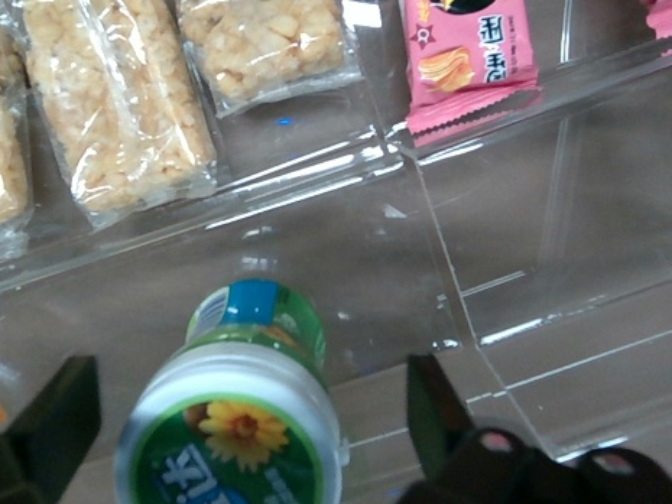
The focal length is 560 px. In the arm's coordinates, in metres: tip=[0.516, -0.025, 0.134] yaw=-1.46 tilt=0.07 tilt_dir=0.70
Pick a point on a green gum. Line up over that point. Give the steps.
Green gum: pixel (233, 432)
Where the gripper would land: (257, 363)
Gap right in the image ≈ -0.003 m
Gap up in the image ≈ -0.005 m
Image right, in the arm's axes = (cos(yaw), sin(yaw)) = (cos(-1.46), sin(-1.46)) = (0.111, -0.994)
Image up, in the arm's axes = (-sin(yaw), cos(yaw)) = (0.994, 0.111)
Move = gap right × image right + gap up × image up = -0.003 × (0.111, -0.994) + (-0.005) × (0.994, 0.111) = (-0.005, 0.002) m
Goal = tip + move = (0.516, -0.025) + (-0.005, 0.002) = (0.511, -0.023) m
Distance to move = √((-0.005)² + 0.002²) = 0.005 m
Lined up before moving (within 0.02 m)? 0.005 < 0.02, so yes
